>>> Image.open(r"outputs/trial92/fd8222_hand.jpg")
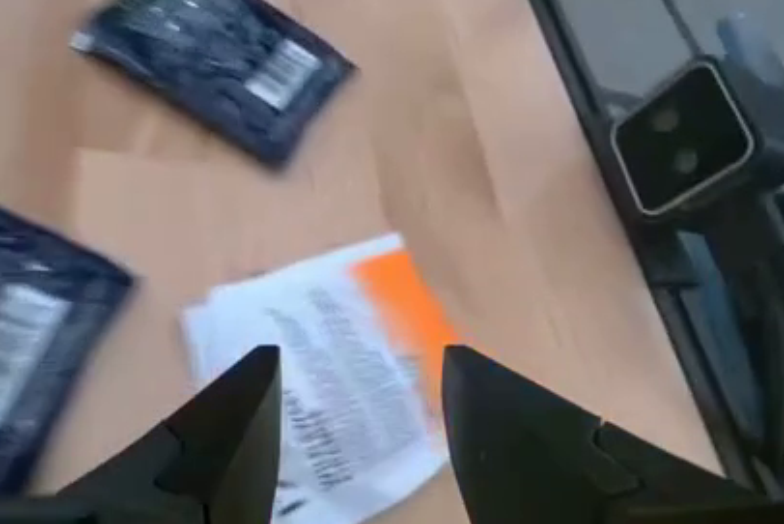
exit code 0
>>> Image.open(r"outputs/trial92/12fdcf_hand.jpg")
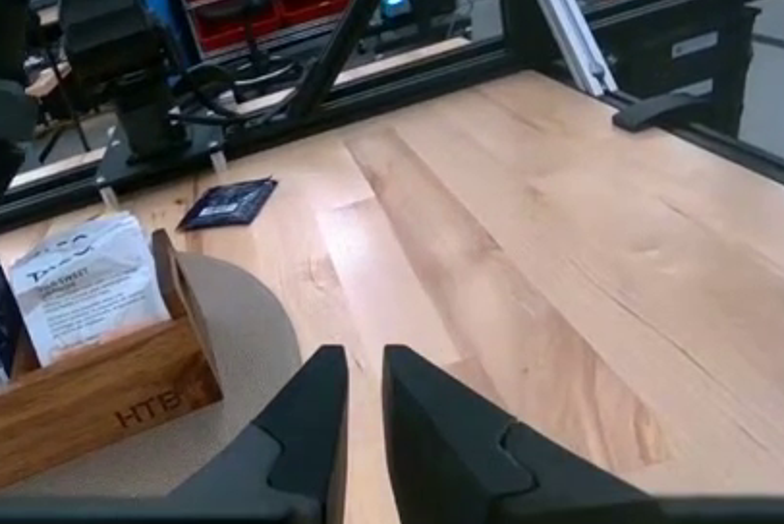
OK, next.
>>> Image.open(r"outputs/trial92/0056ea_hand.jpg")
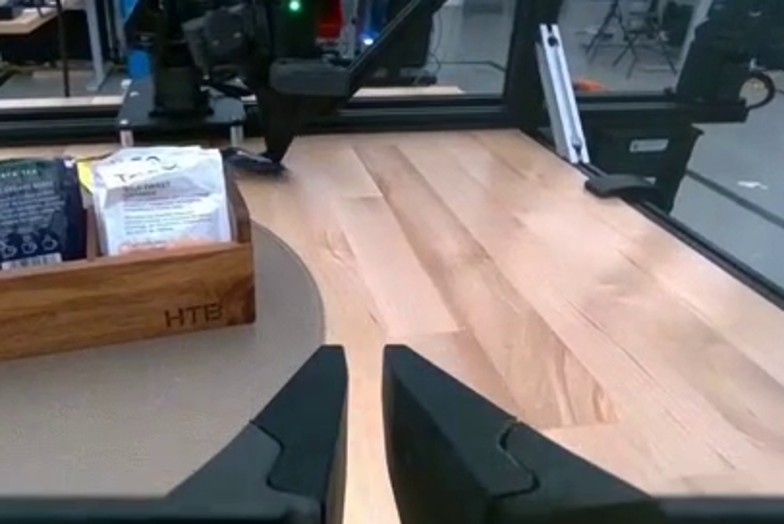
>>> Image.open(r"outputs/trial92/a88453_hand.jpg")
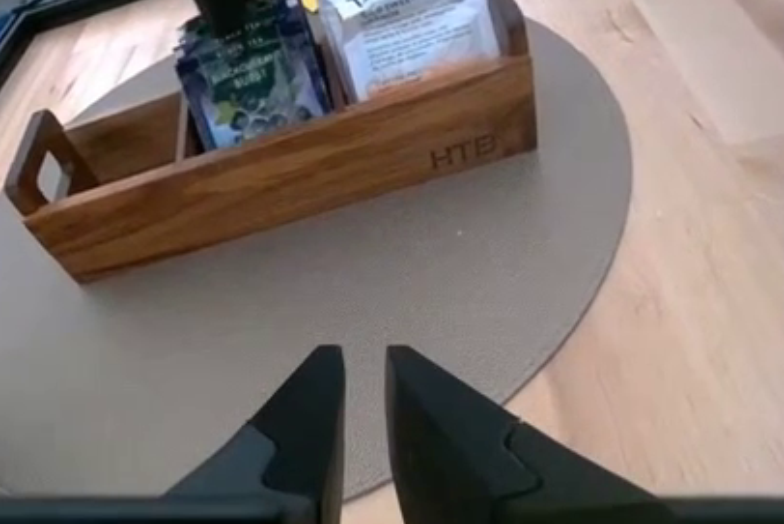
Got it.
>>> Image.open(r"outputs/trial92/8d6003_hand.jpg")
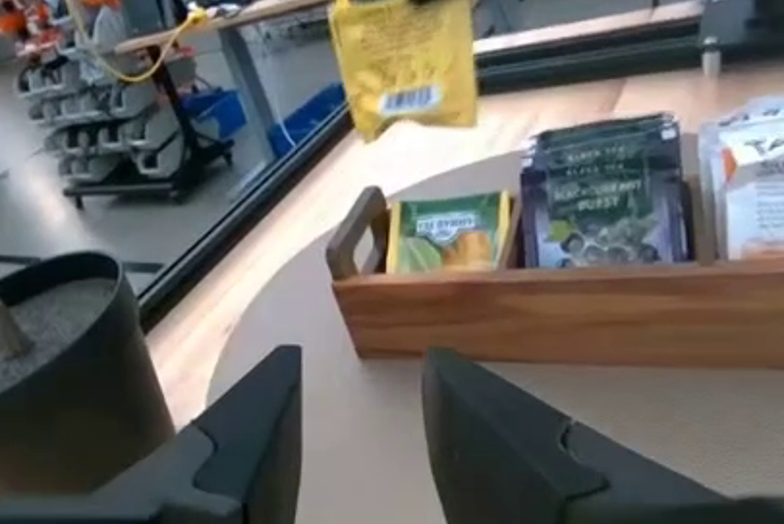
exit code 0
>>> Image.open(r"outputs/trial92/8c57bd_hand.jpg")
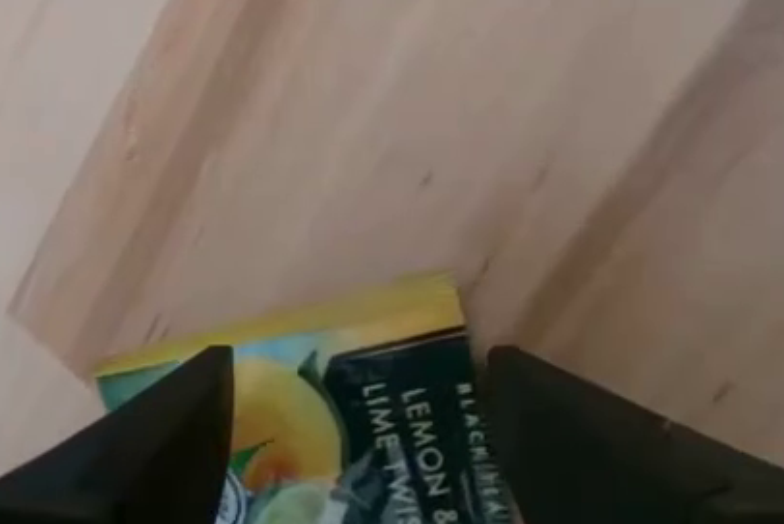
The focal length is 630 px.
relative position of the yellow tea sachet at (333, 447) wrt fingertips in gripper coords The fingertips need to go 6 mm left, 14 mm down and 0 mm back.
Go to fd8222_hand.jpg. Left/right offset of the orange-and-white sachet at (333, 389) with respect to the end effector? Close to 4 mm left.
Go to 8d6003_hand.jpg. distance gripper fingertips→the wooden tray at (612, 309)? My estimate: 185 mm.
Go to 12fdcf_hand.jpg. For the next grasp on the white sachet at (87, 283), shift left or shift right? Left, as far as I can tell.
